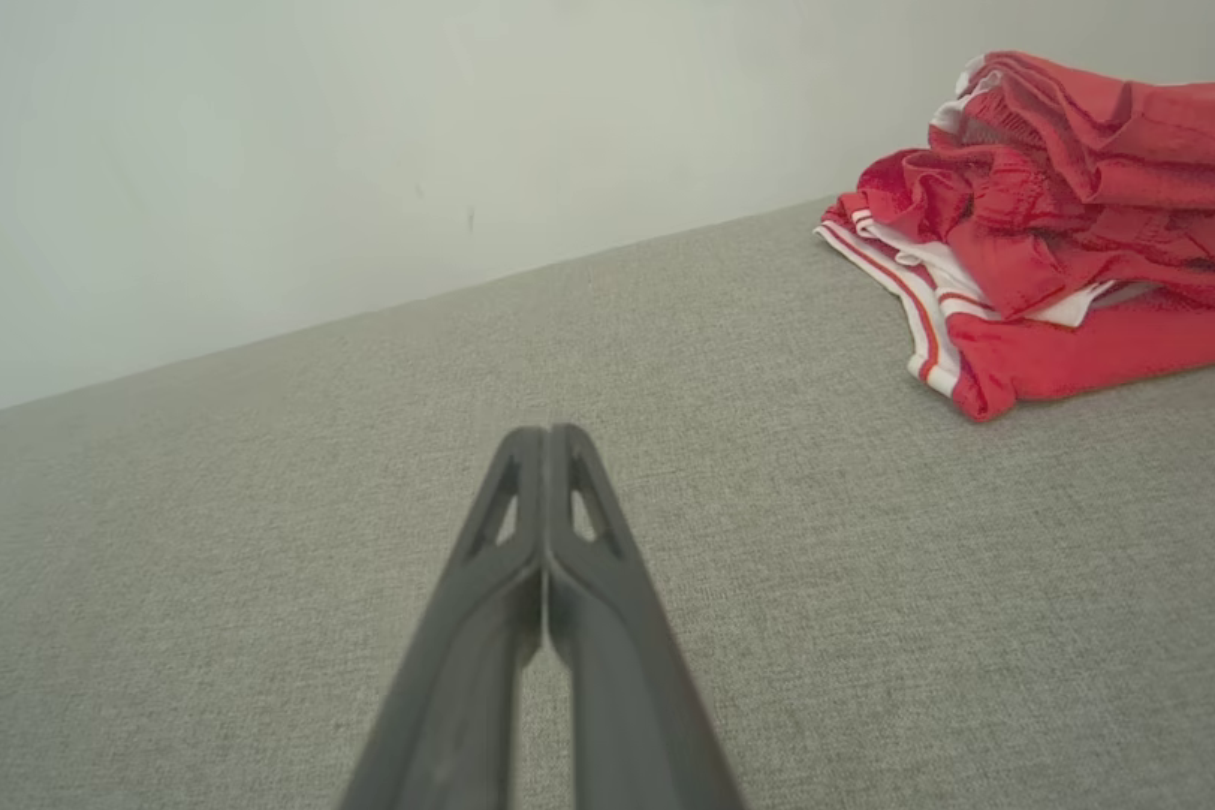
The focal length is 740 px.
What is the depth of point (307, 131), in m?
0.601
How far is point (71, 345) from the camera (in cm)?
70.1
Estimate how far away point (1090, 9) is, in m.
0.537
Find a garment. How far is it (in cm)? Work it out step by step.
Position in the image: (1154, 229)
Endpoints: (1148, 83), (1199, 368)
Span in pixels = sqrt((1199 - 1148)**2 + (368 - 83)**2) = 290 px
Real span ~ 9.3 cm
Distance = focal length * real span / span in pixels = 740 * 9.3 / 290 = 23.7 cm
